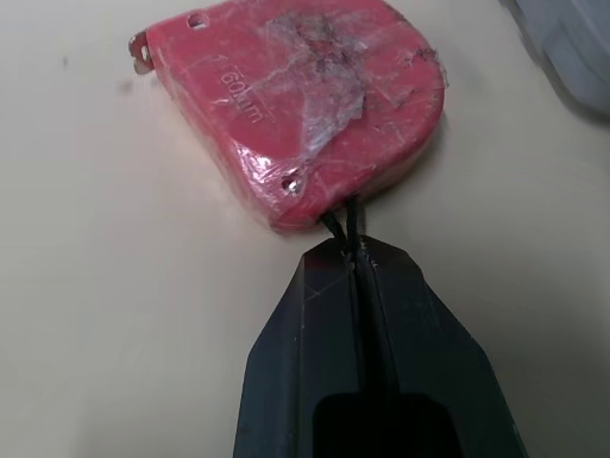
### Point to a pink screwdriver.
not in frame

